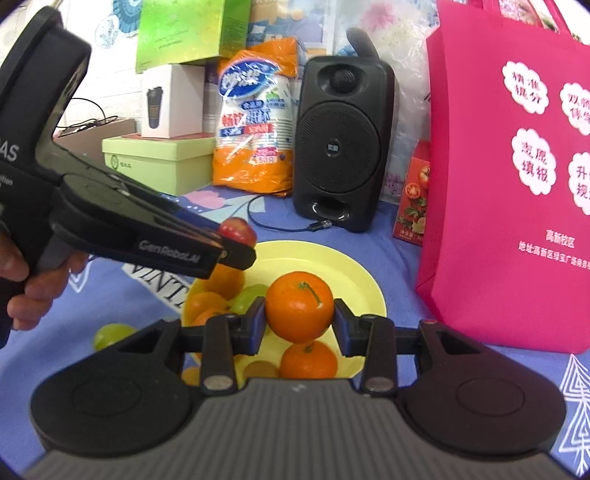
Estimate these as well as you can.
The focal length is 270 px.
more distant: the stemmed orange at <299, 311> or the pink bag at <516, 177> - the pink bag
camera range to the surface at <270, 136> - 414 millimeters
the stemmed orange at <299, 311> / the pink bag at <516, 177> distance - 246 millimeters
the surface at <135, 163>–the surface at <257, 182> distance - 260 millimeters
